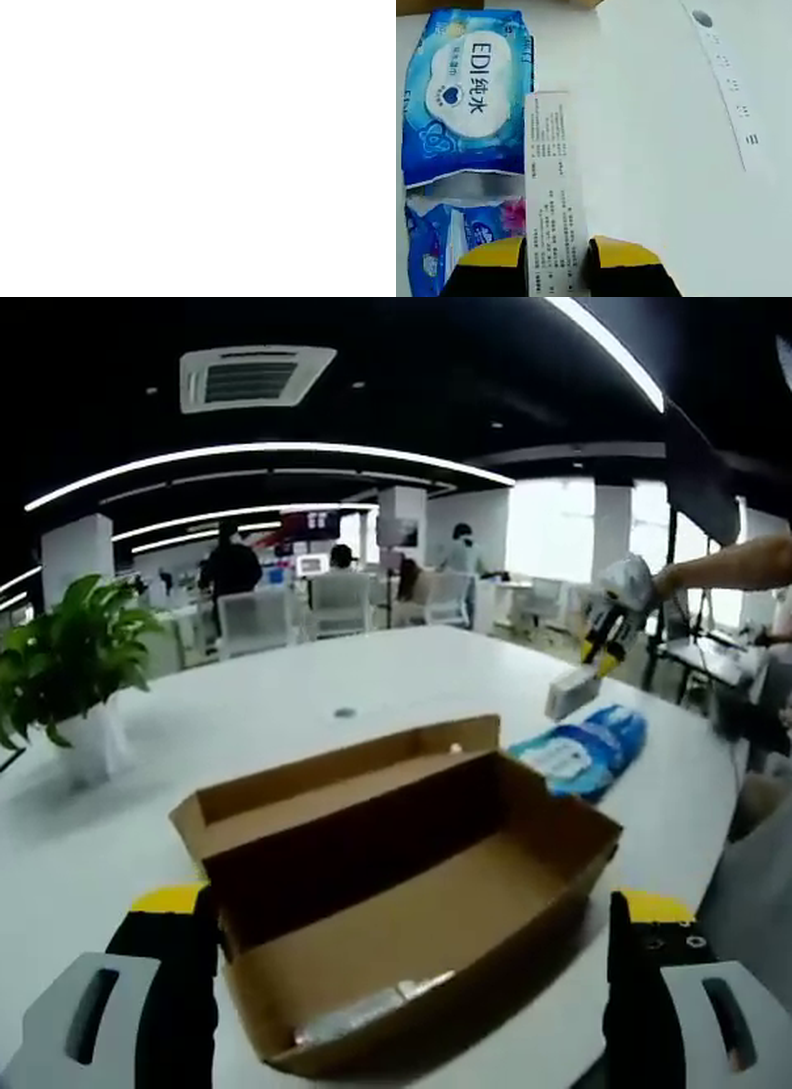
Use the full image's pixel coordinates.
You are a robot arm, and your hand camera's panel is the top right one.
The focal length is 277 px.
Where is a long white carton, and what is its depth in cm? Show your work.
Location: (554, 188)
Edge pixels: (526, 202), (583, 200)
Apparent size = √((583 - 526)² + (202 - 200)²) = 57 px
True size ≈ 2.6 cm
Distance = focal length · true size / apparent size = 277 · 2.6 / 57 = 12.6 cm
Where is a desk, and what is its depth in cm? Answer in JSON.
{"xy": [664, 123], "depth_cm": 29.4}
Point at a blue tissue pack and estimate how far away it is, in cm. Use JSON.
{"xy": [464, 102], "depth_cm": 22.2}
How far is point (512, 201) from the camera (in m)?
0.200
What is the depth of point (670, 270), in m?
0.225
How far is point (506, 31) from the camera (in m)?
0.263
